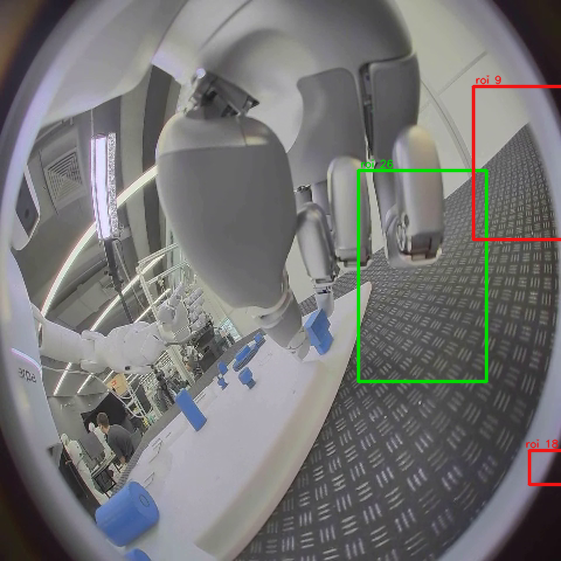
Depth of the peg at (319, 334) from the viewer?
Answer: The estimated depth of the peg at (319, 334) from the camera is 12.2 cm.
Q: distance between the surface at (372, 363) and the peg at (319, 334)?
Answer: Taking depth into account, the surface at (372, 363) and the peg at (319, 334) are 4.6 cm apart.
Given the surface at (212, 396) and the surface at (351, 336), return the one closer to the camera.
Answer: Depth-wise, of the surface at (212, 396) and the surface at (351, 336), the nearer is the surface at (351, 336).
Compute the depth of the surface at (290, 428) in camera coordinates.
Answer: From the viewpoint of this photo, the surface at (290, 428) is 6.8 cm away.
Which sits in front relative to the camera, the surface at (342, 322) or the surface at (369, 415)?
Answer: Of the two, the surface at (342, 322) and the surface at (369, 415), the one nearest the camera is the surface at (369, 415).
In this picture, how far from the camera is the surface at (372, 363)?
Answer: Relative to the camera, the surface at (372, 363) sits at a depth of 8.7 cm.
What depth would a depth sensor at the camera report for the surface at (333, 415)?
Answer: In this image, the depth of the surface at (333, 415) is roughly 7.7 cm.
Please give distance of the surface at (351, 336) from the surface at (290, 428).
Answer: In the real scene, the surface at (351, 336) and the surface at (290, 428) are separated by 7.4 cm, point to point.
